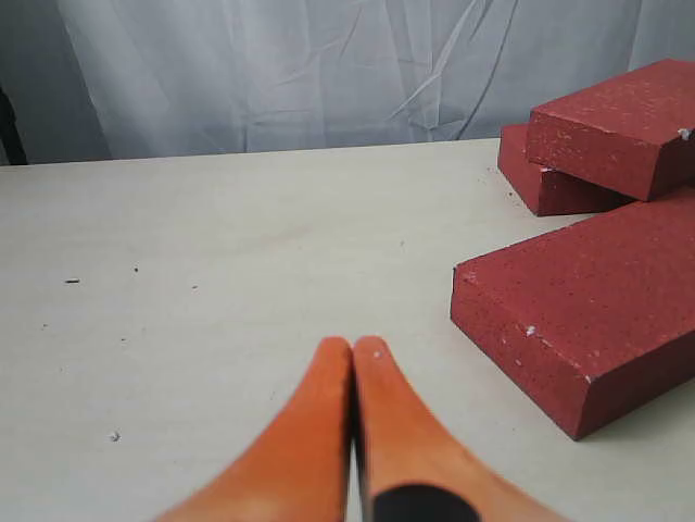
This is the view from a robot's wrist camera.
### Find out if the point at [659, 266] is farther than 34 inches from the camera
no

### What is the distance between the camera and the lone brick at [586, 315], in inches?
12.5

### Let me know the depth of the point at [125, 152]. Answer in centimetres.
72.1

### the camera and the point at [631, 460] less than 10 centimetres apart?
no

